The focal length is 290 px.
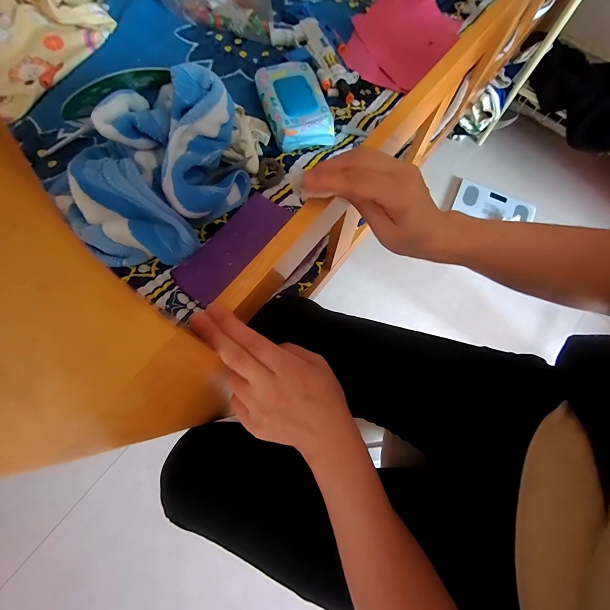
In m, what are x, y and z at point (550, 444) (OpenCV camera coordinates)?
(0.232, 0.132, 0.275)

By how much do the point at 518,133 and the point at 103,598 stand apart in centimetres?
189.1

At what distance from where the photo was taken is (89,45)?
2.003 feet

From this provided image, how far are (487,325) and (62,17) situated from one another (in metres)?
1.236

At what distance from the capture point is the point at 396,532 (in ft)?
0.790

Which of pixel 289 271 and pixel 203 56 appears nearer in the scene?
pixel 289 271

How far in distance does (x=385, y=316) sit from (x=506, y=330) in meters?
0.329

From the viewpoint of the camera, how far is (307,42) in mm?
617

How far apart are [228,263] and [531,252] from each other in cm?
37.4

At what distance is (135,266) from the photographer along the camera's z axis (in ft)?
1.447

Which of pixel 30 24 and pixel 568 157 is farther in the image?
pixel 568 157

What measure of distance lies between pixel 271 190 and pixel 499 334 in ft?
2.433

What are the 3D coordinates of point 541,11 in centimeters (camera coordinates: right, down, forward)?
(54.5, -67.5, 67.0)

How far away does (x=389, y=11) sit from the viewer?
0.660m

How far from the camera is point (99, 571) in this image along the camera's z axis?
764 mm

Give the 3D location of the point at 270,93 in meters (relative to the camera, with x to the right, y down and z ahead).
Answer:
(-0.063, -0.379, 0.523)

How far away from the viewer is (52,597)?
26.89 inches

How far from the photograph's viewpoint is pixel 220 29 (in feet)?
2.122

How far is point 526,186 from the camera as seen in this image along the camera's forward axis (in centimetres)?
108.6

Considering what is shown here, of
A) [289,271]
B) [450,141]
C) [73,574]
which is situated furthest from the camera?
[450,141]

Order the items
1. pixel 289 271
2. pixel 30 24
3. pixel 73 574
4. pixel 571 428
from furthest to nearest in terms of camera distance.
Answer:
pixel 73 574, pixel 30 24, pixel 289 271, pixel 571 428

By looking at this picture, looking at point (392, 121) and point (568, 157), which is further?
point (568, 157)

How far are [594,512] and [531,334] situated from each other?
67.6 centimetres
